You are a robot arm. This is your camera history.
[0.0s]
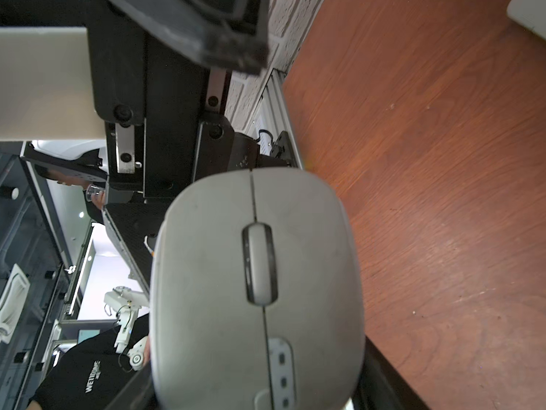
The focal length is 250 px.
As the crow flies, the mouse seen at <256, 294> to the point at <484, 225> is 21.2 centimetres.
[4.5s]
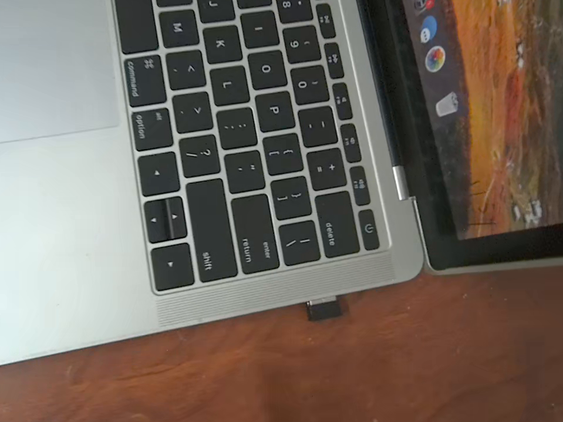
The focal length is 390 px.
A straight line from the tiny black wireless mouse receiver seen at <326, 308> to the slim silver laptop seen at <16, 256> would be 13.4 centimetres long.
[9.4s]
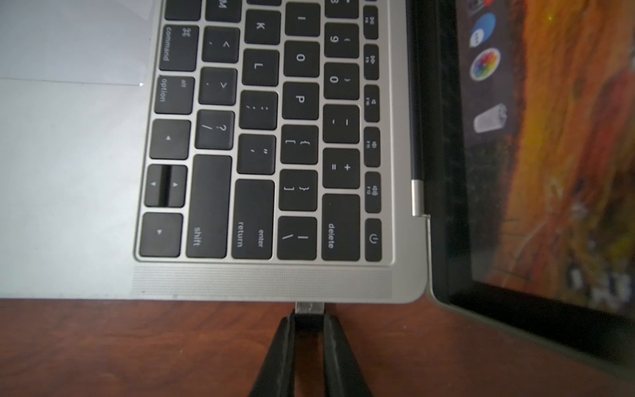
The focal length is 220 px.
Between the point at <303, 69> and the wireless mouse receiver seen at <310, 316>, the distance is 10.0 centimetres.
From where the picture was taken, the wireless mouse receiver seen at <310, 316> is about 9.4 centimetres away.
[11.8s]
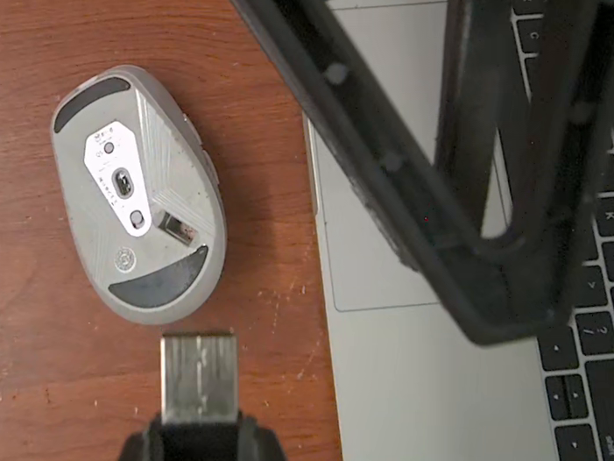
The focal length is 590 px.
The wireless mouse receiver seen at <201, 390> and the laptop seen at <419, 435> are 20.7 centimetres apart.
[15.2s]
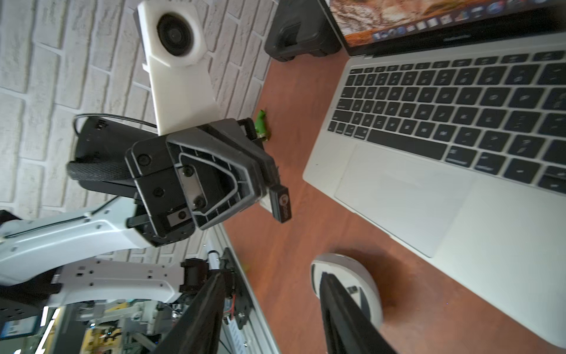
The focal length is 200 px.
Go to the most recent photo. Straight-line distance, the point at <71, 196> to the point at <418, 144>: 81.1 centimetres.
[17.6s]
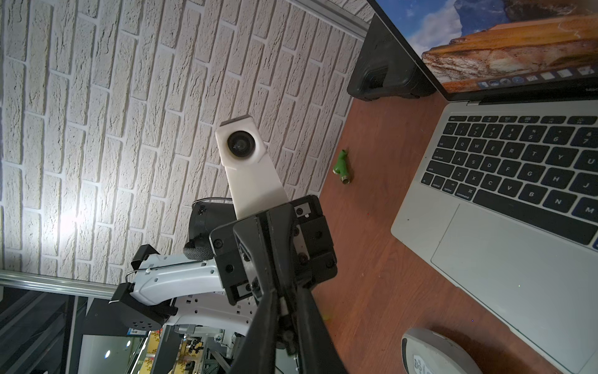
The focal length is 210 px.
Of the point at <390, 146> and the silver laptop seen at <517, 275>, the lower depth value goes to the silver laptop seen at <517, 275>.
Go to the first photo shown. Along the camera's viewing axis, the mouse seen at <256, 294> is 6.7 centimetres out.
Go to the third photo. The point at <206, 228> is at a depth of 9.2 centimetres.
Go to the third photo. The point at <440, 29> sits 9.0 centimetres from the camera.
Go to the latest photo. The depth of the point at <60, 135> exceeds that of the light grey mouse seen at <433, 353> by 35.8 centimetres.
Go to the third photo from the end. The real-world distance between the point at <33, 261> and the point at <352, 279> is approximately 15.0 centimetres.
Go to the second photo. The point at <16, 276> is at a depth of 15.2 centimetres.
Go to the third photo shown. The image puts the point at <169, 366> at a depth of 9.7 centimetres.
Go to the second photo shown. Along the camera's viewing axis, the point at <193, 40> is 17.9 centimetres out.
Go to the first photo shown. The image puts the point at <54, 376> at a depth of 71.5 centimetres.
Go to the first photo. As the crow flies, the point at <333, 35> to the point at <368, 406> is 45.0 centimetres.
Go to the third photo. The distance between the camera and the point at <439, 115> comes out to 8.9 centimetres.
